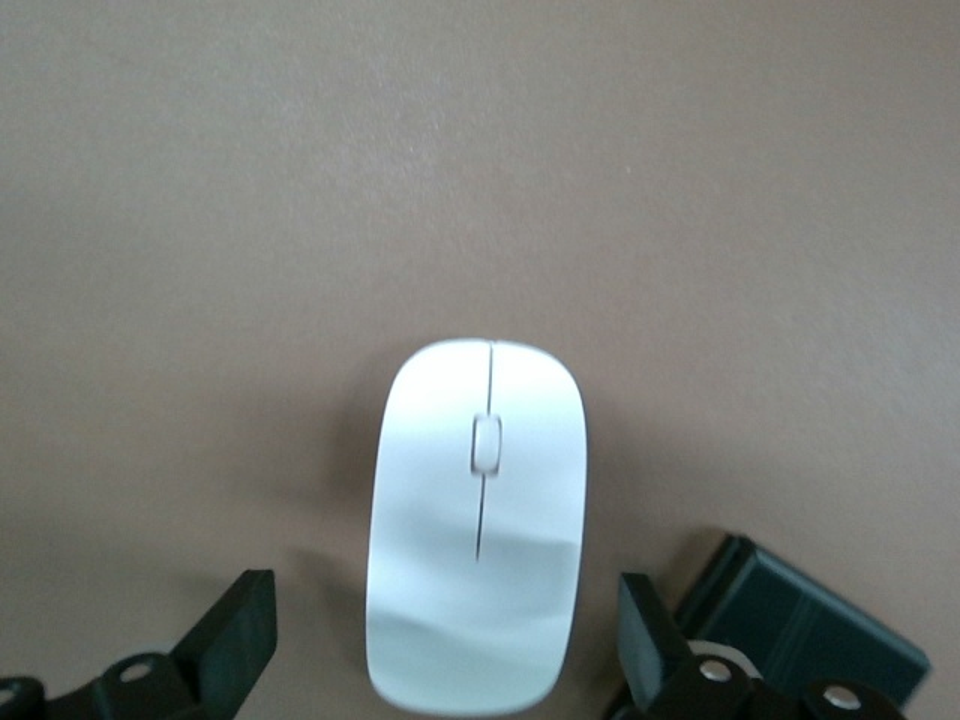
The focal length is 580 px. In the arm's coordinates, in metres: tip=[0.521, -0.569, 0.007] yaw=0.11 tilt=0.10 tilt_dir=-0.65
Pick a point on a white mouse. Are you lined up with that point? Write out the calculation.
White mouse: at (479, 527)
Where the gripper would land: (448, 586)
Offset right in the image ≈ 0.008 m
Offset up in the image ≈ 0.022 m
Image right, in the arm's axes = (cos(yaw), sin(yaw)) = (cos(0.11), sin(0.11)) = (0.994, 0.110)
Image up, in the arm's axes = (-sin(yaw), cos(yaw)) = (-0.110, 0.994)
Move = offset right × image right + offset up × image up = 0.008 × (0.994, 0.110) + 0.022 × (-0.110, 0.994) = (0.006, 0.023) m
Goal = tip + move = (0.521, -0.569) + (0.006, 0.023) = (0.527, -0.546) m
Length of the move = √(0.006² + 0.023²) = 0.024 m
Lined up (within 0.02 m)? 0.024 ≥ 0.02, so no
